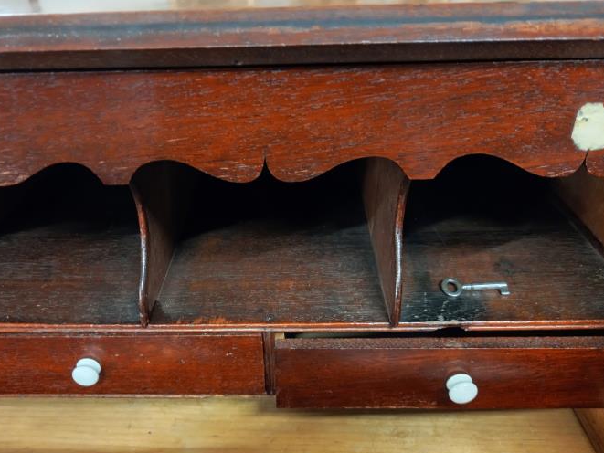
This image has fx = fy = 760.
**Question:** Looking at this picture, how long is the metal key in metres?
**Answer:** Approximately 0.052 metres.

